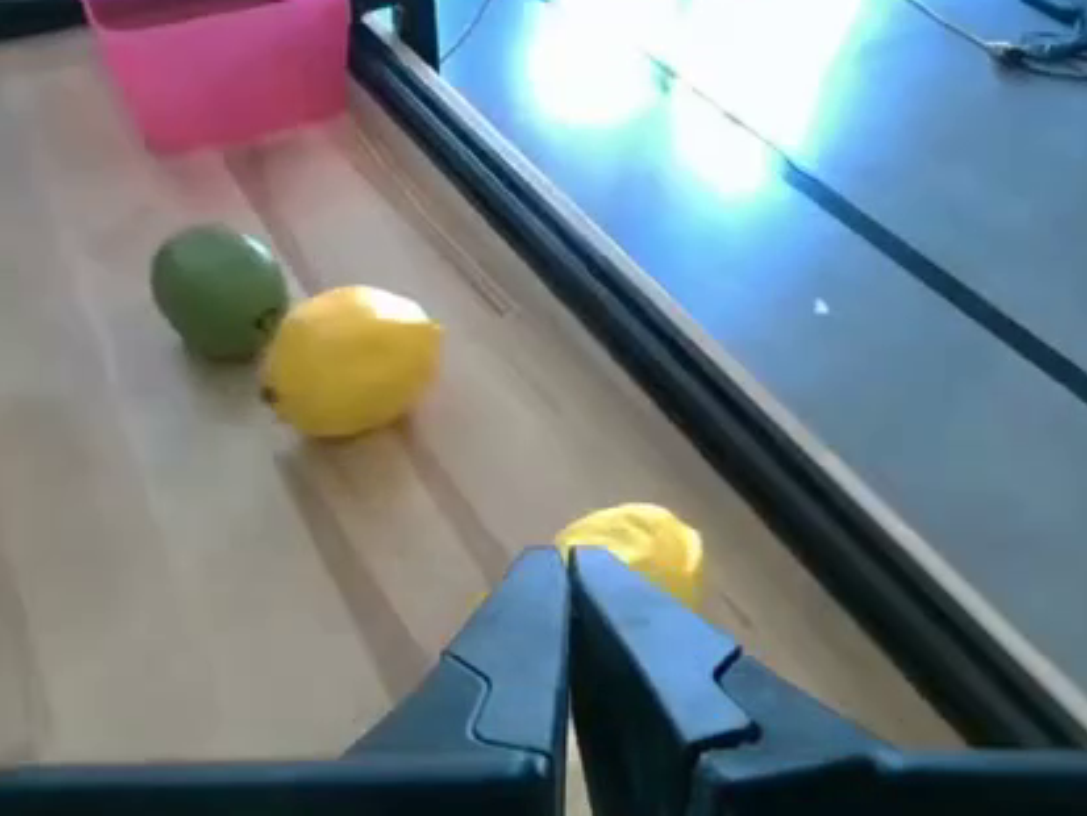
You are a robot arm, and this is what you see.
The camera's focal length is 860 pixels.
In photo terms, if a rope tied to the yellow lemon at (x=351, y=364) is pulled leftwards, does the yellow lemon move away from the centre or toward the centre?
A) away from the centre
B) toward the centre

A) away from the centre

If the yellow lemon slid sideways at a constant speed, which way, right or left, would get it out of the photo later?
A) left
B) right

B) right

